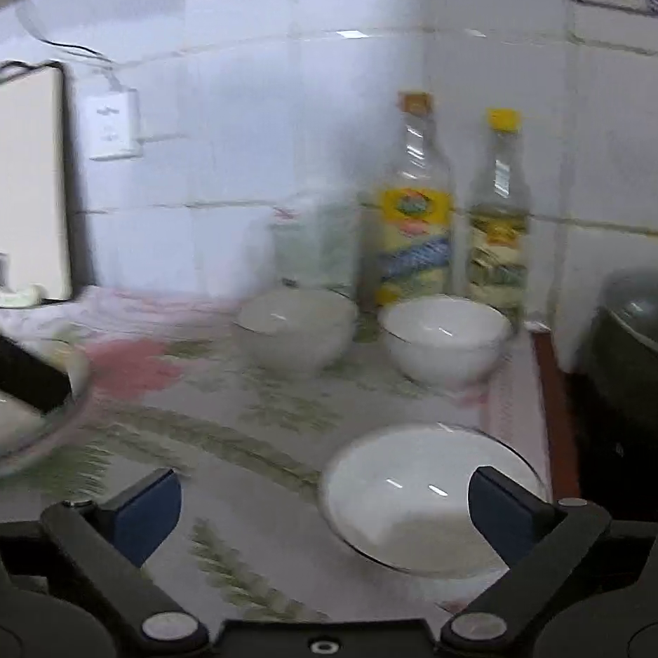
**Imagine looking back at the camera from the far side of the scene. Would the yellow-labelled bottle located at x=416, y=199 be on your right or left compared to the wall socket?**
left

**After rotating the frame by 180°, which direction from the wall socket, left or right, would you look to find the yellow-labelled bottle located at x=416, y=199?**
left

